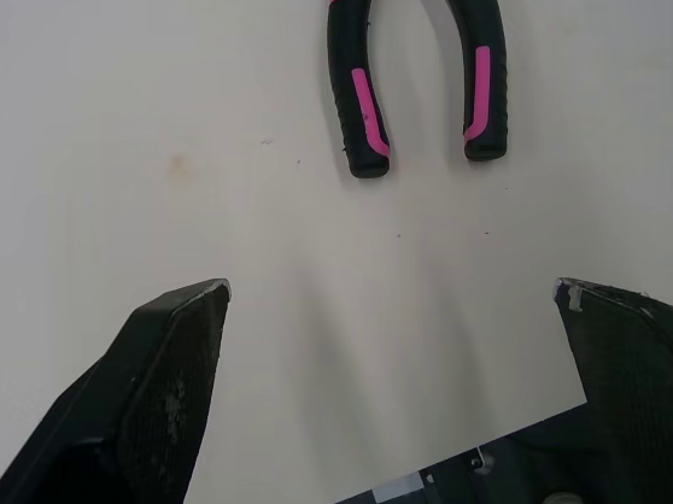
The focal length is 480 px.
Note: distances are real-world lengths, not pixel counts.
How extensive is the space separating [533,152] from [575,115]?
1.9cm

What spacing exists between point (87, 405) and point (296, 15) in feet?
0.501

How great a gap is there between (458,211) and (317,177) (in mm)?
48

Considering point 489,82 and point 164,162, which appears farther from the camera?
point 164,162

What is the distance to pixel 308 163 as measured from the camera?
16.1cm

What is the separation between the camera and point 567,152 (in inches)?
5.86

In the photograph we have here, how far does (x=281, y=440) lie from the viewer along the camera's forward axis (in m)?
0.151

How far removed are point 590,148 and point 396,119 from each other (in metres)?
0.064

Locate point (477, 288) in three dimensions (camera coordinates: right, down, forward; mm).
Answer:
(45, 12, 148)

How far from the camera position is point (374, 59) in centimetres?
16.2

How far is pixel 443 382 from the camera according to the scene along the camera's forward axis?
0.147 m

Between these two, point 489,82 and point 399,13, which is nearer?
point 489,82

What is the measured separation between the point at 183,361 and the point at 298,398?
84 millimetres

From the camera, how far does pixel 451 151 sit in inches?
6.09

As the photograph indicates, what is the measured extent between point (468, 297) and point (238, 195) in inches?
3.31

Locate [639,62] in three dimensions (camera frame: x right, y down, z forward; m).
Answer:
(0.099, -0.062, 0.148)

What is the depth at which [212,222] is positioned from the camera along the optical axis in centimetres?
16.3

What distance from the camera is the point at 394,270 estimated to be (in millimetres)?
153

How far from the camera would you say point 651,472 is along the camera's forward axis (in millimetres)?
69

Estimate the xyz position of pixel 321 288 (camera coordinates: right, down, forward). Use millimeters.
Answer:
(-5, 12, 156)
